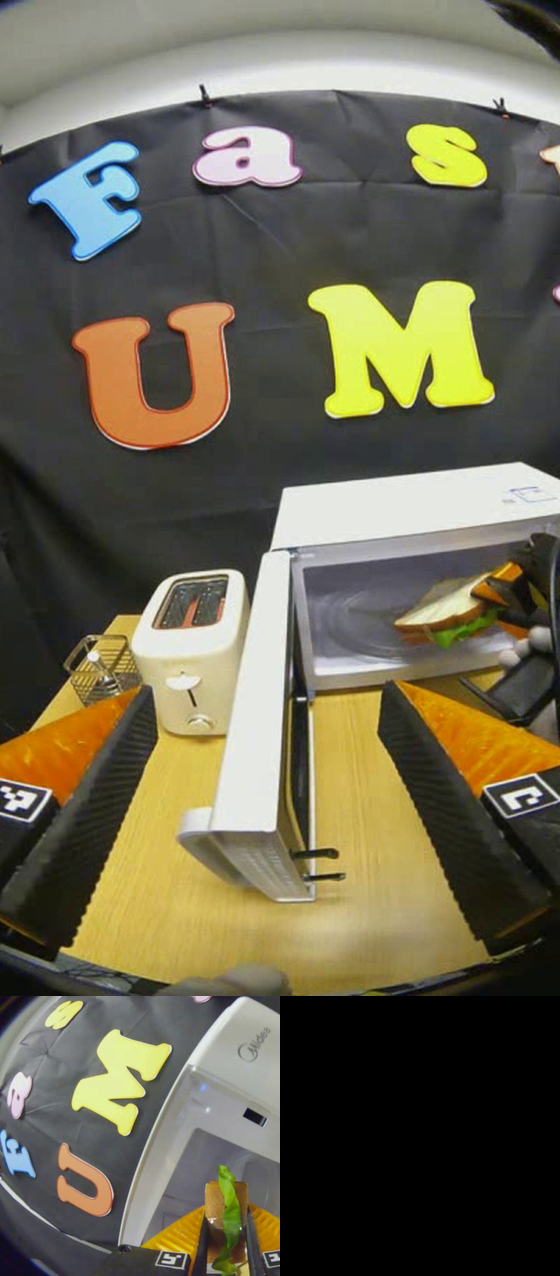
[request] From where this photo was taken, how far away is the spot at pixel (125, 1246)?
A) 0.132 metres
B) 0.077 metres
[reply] B)
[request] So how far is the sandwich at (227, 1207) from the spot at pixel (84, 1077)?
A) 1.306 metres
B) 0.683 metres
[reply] B)
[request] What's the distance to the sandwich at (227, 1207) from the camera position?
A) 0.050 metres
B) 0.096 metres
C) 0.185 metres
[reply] B)
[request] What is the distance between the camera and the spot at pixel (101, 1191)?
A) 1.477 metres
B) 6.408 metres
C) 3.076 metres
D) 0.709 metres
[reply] D)
